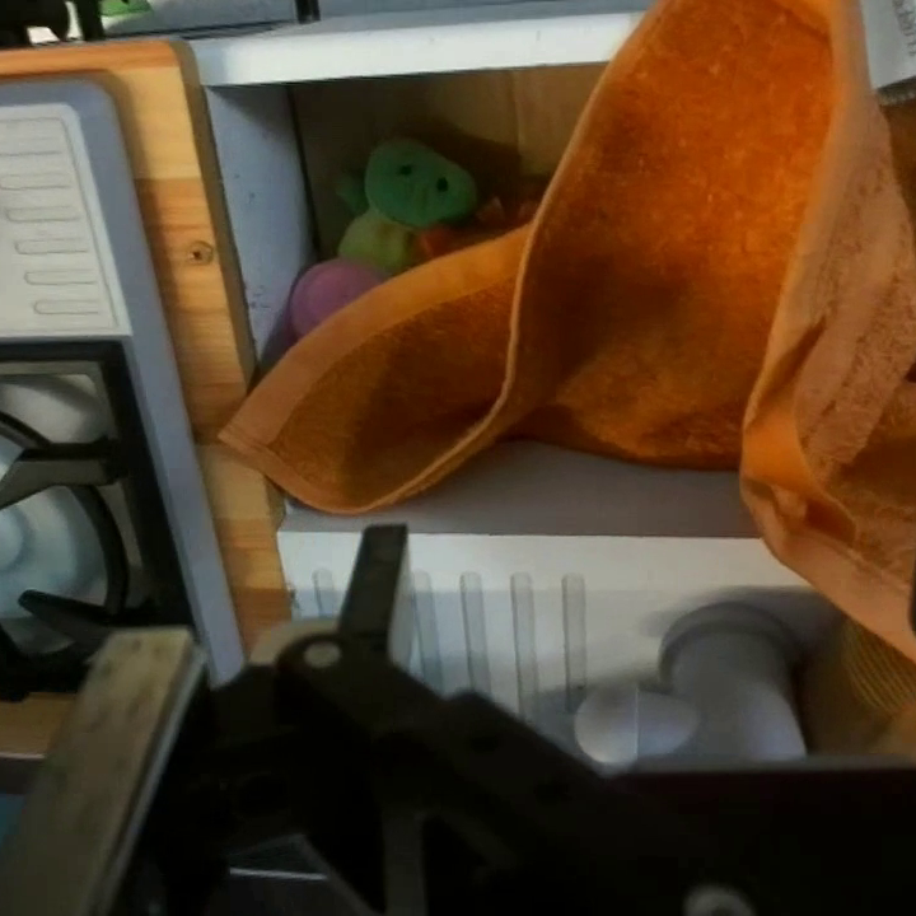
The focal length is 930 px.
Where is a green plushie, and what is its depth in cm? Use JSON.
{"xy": [410, 195], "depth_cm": 34.2}
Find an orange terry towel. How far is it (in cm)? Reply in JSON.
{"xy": [902, 309], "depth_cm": 25.3}
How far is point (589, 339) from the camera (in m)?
0.344
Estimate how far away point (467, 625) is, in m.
0.347
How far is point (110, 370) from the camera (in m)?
0.298
